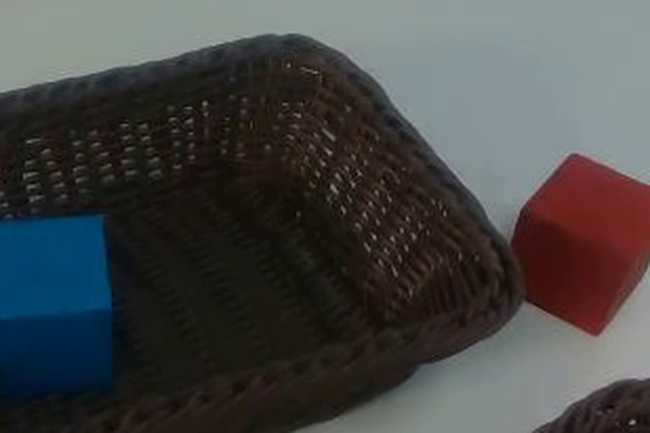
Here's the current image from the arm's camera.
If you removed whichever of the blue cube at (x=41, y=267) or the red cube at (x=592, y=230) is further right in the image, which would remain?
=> the blue cube
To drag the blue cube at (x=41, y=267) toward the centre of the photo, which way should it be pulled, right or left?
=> right
